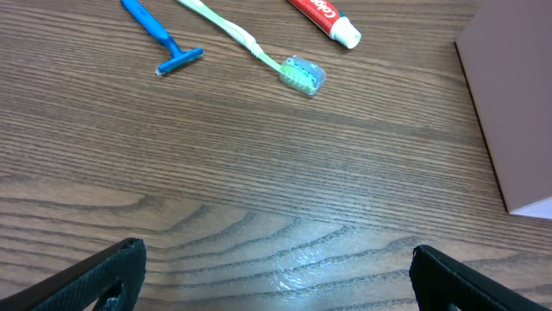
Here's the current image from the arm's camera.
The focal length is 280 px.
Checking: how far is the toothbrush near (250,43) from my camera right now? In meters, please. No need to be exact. Roughly 0.25 m
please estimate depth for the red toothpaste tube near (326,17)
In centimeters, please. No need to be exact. Roughly 26 cm
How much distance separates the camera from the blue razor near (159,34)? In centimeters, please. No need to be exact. Roughly 23 cm
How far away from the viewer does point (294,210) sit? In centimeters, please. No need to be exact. Roughly 19 cm
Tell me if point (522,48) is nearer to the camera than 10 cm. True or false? False
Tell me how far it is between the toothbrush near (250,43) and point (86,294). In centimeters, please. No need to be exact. Roughly 22 cm
